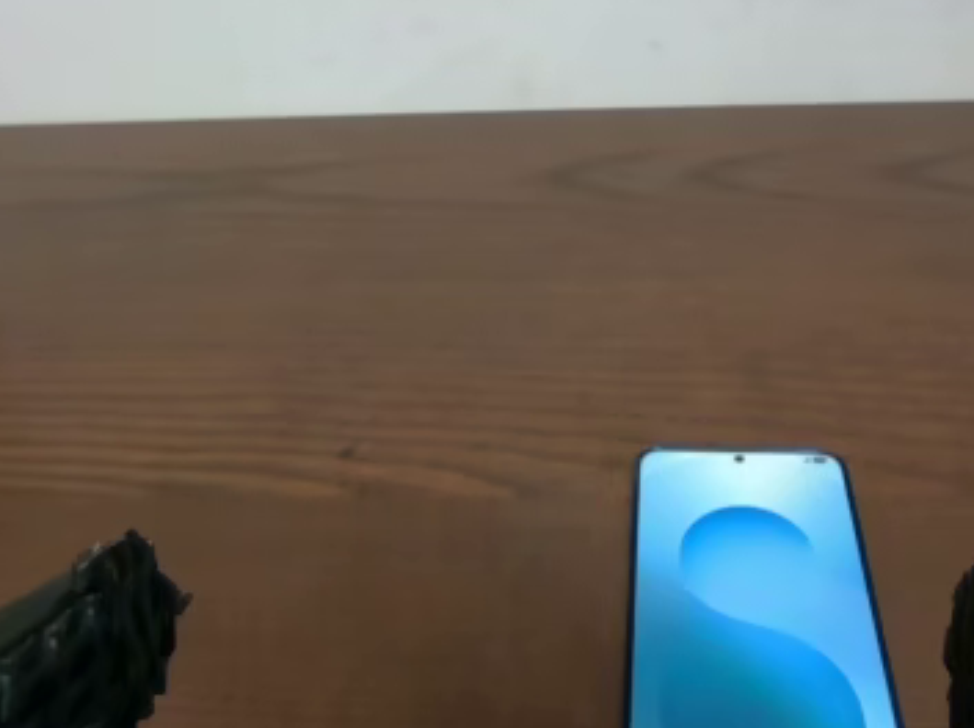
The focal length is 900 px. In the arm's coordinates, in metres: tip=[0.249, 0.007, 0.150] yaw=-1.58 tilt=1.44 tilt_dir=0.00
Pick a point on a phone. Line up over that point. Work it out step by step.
Phone: at (757, 619)
Spot straight below the gripper: below the image
Gap right in the image ≈ 0.054 m
Gap up in the image ≈ 0.110 m
Image right, in the arm's axes = (cos(yaw), sin(yaw)) = (cos(-1.58), sin(-1.58)) = (-0.009, -1.000)
Image up, in the arm's axes = (-sin(yaw), cos(yaw)) = (1.000, -0.009)
Move = gap right × image right + gap up × image up = 0.054 × (-0.009, -1.000) + 0.110 × (1.000, -0.009) = (0.110, -0.055) m
Goal = tip + move = (0.249, 0.007) + (0.110, -0.055) = (0.359, -0.048) m
Length of the move = √(0.110² + (-0.055)²) = 0.123 m
Already lined up (within 0.02 m)? 0.123 ≥ 0.02, so no
